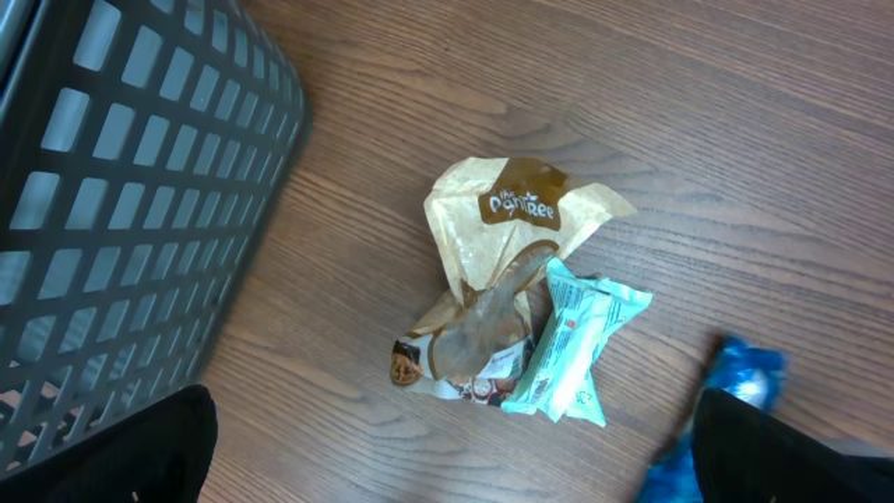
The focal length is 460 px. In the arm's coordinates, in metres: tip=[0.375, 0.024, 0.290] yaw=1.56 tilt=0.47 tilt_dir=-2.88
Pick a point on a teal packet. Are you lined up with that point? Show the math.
Teal packet: at (597, 305)
Going straight down, the gripper lands at: (490, 301)
Gap right in the picture ~ 0.077 m
Gap up in the picture ~ -0.005 m
Picture right, in the arm's axes = (cos(yaw), sin(yaw)) = (cos(1.56), sin(1.56)) = (0.011, 1.000)
Picture up, in the arm's axes = (-sin(yaw), cos(yaw)) = (-1.000, 0.011)
Move = gap right * picture right + gap up * picture up = 0.077 * (0.011, 1.000) + (-0.005) * (-1.000, 0.011) = (0.006, 0.077) m
Target = tip + move = (0.375, 0.024) + (0.006, 0.077) = (0.381, 0.101) m
Length of the move = sqrt(0.006**2 + 0.077**2) = 0.077 m
Lined up (within 0.02 m)? 0.077 >= 0.02, so no
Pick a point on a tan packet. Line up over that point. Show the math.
Tan packet: at (510, 208)
Going straight down, the gripper lands at: (490, 301)
Gap right in the picture ~ 0.013 m
Gap up in the picture ~ 0.063 m
Picture right, in the arm's axes = (cos(yaw), sin(yaw)) = (cos(1.56), sin(1.56)) = (0.011, 1.000)
Picture up, in the arm's axes = (-sin(yaw), cos(yaw)) = (-1.000, 0.011)
Move = gap right * picture right + gap up * picture up = 0.013 * (0.011, 1.000) + 0.063 * (-1.000, 0.011) = (-0.063, 0.014) m
Target = tip + move = (0.375, 0.024) + (-0.063, 0.014) = (0.312, 0.038) m
Length of the move = sqrt((-0.063)**2 + 0.014**2) = 0.065 m
Lined up to begin with (within 0.02 m)? 0.065 >= 0.02, so no
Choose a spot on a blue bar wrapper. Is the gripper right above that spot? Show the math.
Blue bar wrapper: at (746, 375)
Going straight down, the gripper lands at: (490, 301)
Gap right in the picture ~ 0.195 m
Gap up in the picture ~ -0.058 m
Picture right, in the arm's axes = (cos(yaw), sin(yaw)) = (cos(1.56), sin(1.56)) = (0.011, 1.000)
Picture up, in the arm's axes = (-sin(yaw), cos(yaw)) = (-1.000, 0.011)
Move = gap right * picture right + gap up * picture up = 0.195 * (0.011, 1.000) + (-0.058) * (-1.000, 0.011) = (0.060, 0.194) m
Target = tip + move = (0.375, 0.024) + (0.060, 0.194) = (0.435, 0.218) m
Length of the move = sqrt(0.060**2 + 0.194**2) = 0.203 m
Lined up (within 0.02 m)? 0.203 >= 0.02, so no
